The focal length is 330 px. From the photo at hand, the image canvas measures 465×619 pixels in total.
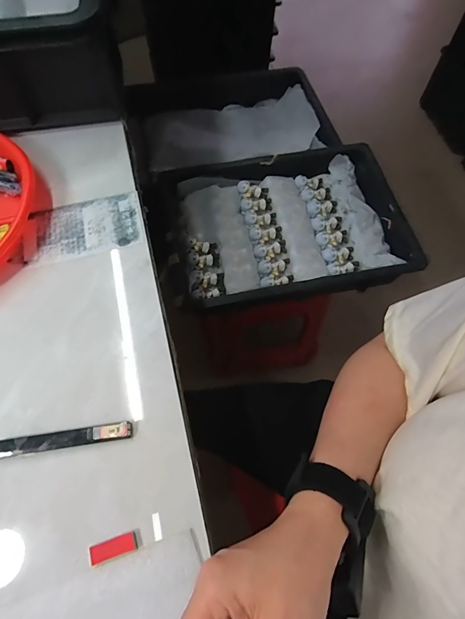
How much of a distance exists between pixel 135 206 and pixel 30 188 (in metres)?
0.124

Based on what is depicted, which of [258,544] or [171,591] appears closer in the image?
[258,544]

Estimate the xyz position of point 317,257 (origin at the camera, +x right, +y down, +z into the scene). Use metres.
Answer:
(0.157, -0.098, 0.616)

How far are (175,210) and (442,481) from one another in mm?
629

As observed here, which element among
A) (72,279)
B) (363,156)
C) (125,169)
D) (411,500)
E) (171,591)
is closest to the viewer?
(411,500)

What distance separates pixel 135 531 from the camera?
268 mm

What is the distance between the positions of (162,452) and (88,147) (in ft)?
1.302

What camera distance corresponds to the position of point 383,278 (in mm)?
603

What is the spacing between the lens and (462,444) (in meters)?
0.196

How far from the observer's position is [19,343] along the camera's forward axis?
33.4 cm

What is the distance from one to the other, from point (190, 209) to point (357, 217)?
1.084 feet

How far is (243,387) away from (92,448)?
312mm

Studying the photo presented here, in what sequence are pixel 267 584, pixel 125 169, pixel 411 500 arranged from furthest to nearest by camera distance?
pixel 125 169 > pixel 411 500 > pixel 267 584

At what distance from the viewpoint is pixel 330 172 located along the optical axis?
0.709 metres

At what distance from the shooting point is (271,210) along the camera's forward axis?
2.234 ft

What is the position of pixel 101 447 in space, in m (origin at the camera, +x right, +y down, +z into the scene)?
(-0.115, 0.122, 0.291)

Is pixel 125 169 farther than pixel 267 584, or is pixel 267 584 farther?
pixel 125 169

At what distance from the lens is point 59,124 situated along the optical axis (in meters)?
0.451

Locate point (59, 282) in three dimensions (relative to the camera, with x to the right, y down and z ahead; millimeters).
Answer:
(-189, -29, 362)

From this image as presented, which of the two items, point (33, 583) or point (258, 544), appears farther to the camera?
point (33, 583)

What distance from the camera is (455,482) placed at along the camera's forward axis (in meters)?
0.189

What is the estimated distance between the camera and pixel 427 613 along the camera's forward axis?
21.0cm

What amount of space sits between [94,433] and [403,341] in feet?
0.928
